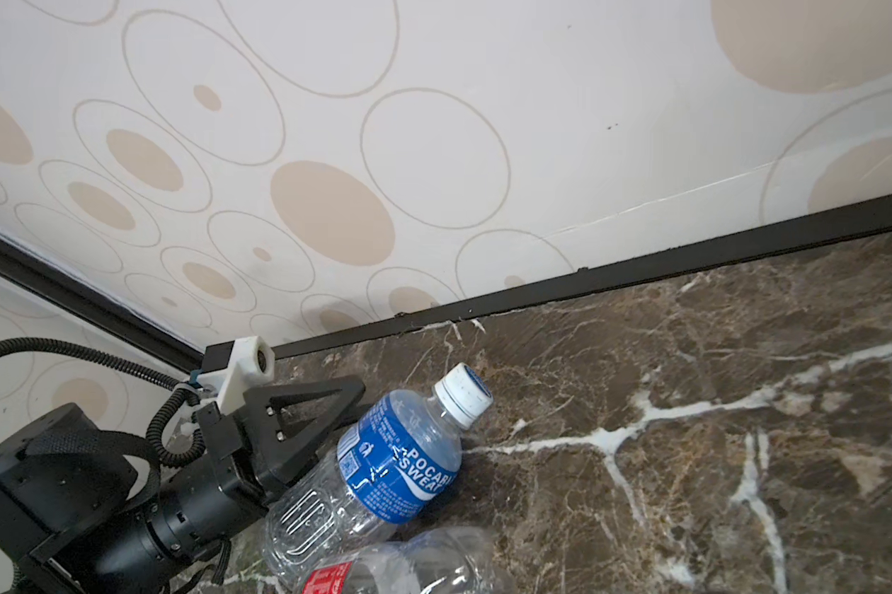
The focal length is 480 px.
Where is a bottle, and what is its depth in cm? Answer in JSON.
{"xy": [372, 484], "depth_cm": 26.3}
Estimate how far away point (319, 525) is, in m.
0.271
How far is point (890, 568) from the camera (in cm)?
16.4
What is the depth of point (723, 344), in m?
0.239
